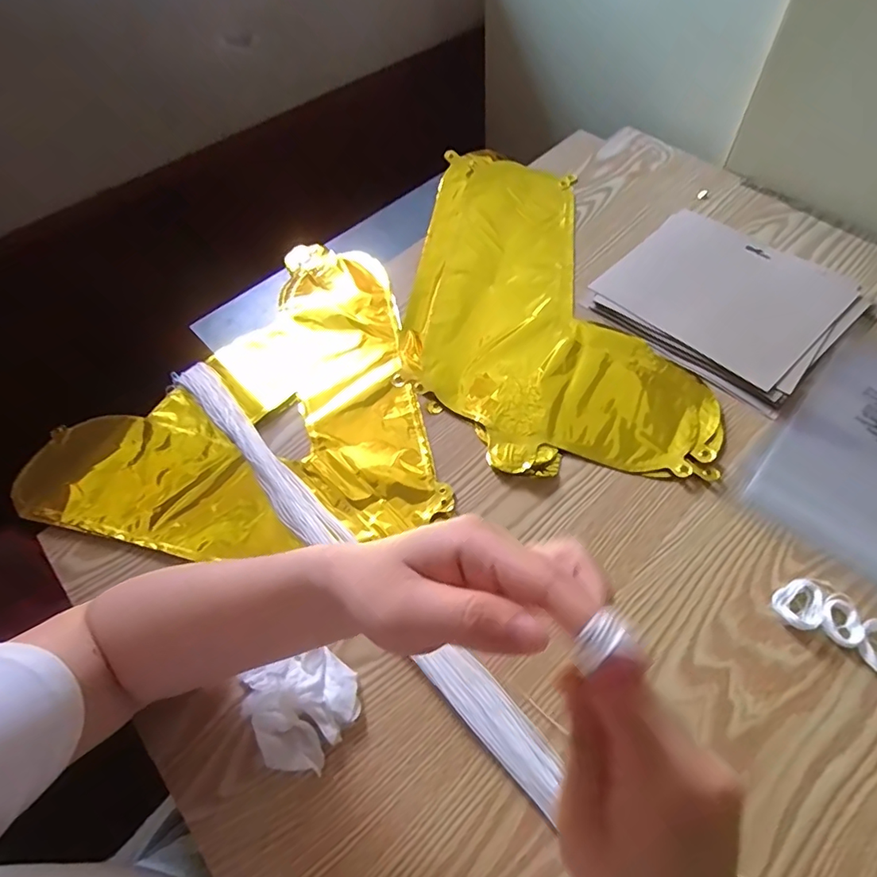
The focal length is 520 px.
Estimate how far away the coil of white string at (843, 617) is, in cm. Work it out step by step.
Endpoints: (841, 594), (841, 646)
Real span ≈ 3.5 cm
Span in the image = 646 - 594 = 52 px
Distance from the camera = focal length * real span / span in the image = 520 * 3.5 / 52 = 35.0 cm
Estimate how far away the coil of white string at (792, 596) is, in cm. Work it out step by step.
Endpoints: (770, 604), (823, 604)
Real span ≈ 3.7 cm
Span in the image = 823 - 770 = 53 px
Distance from the camera = focal length * real span / span in the image = 520 * 3.7 / 53 = 36.3 cm
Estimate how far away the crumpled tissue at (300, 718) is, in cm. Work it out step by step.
Endpoints: (318, 649), (319, 774)
Real span ≈ 8.3 cm
Span in the image = sqrt((319 - 318)^2 + (774 - 649)^2) = 125 px
Distance from the camera = focal length * real span / span in the image = 520 * 8.3 / 125 = 34.5 cm
